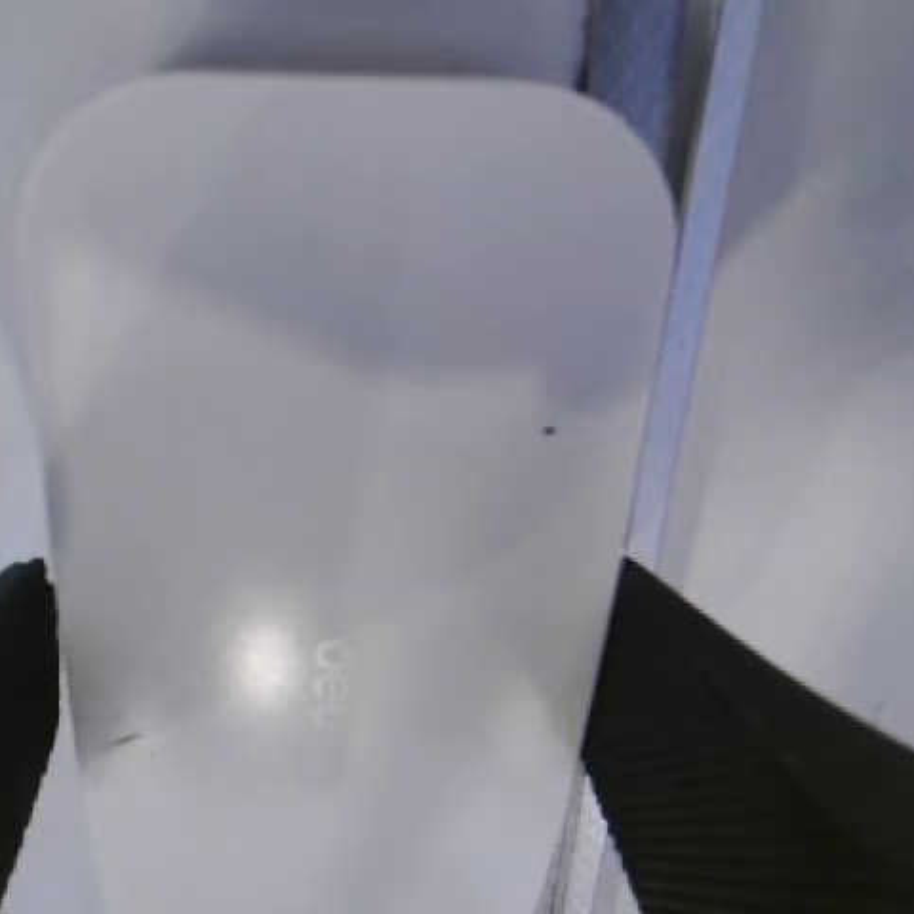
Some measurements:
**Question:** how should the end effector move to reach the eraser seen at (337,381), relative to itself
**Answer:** right: 0.3 cm; up: 3.6 cm; back: 0.8 cm

